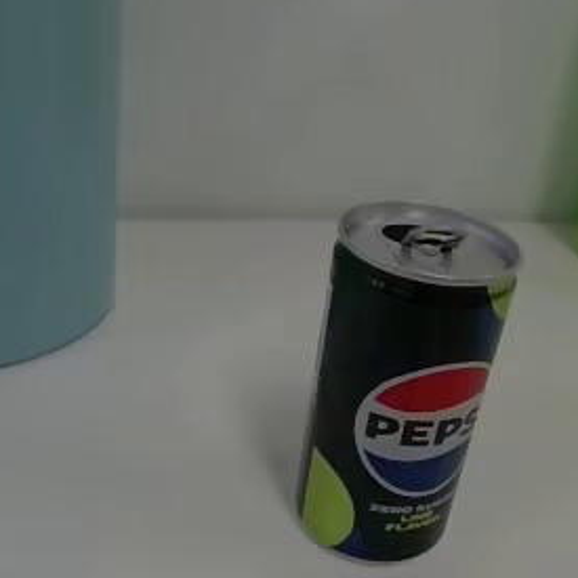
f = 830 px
the can grasp width: 48 mm
the can maximum length: 112 mm
depth at the can: 217 mm
